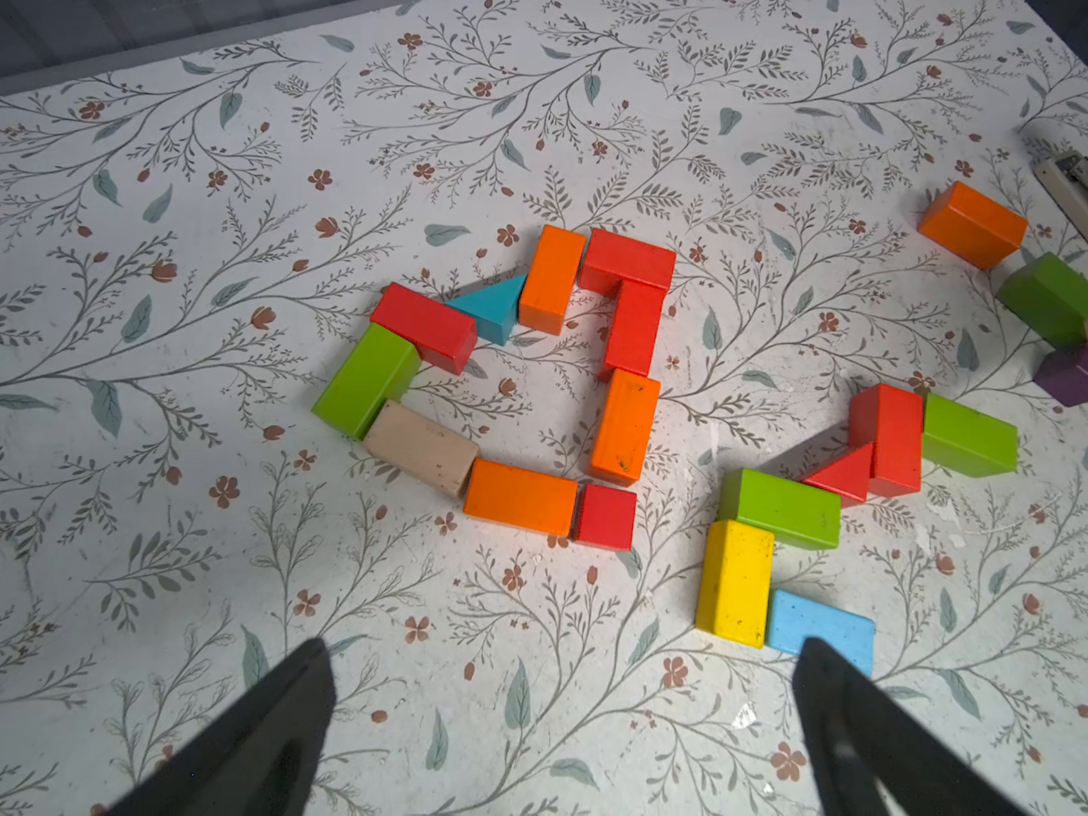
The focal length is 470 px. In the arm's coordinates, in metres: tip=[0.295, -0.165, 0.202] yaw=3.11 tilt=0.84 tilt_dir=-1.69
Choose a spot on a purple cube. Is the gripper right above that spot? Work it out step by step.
Purple cube: pixel (1065, 374)
Spot straight below the gripper: (531, 614)
Gap right in the picture ≈ 0.369 m
Gap up in the picture ≈ 0.142 m
Picture right, in the arm's axes = (cos(yaw), sin(yaw)) = (cos(3.11), sin(3.11)) = (-1.000, 0.032)
Picture up, in the arm's axes = (-sin(yaw), cos(yaw)) = (-0.032, -1.000)
Move = gap right * picture right + gap up * picture up = 0.369 * (-1.000, 0.032) + 0.142 * (-0.032, -1.000) = (-0.374, -0.130) m
Target = tip + move = (0.295, -0.165) + (-0.374, -0.130) = (-0.079, -0.295) m
Length of the move = sqrt((-0.374)^2 + (-0.130)^2) = 0.396 m
Lined up (within 0.02 m)? 0.396 >= 0.02, so no
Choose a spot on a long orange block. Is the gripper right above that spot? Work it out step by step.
Long orange block: pixel (549, 286)
Spot straight below the gripper: (531, 614)
Gap right in the picture ≈ 0.007 m
Gap up in the picture ≈ 0.181 m
Picture right, in the arm's axes = (cos(yaw), sin(yaw)) = (cos(3.11), sin(3.11)) = (-1.000, 0.032)
Picture up, in the arm's axes = (-sin(yaw), cos(yaw)) = (-0.032, -1.000)
Move = gap right * picture right + gap up * picture up = 0.007 * (-1.000, 0.032) + 0.181 * (-0.032, -1.000) = (-0.013, -0.181) m
Target = tip + move = (0.295, -0.165) + (-0.013, -0.181) = (0.282, -0.346) m
Length of the move = sqrt((-0.013)^2 + (-0.181)^2) = 0.181 m
Lined up (within 0.02 m)? 0.181 >= 0.02, so no
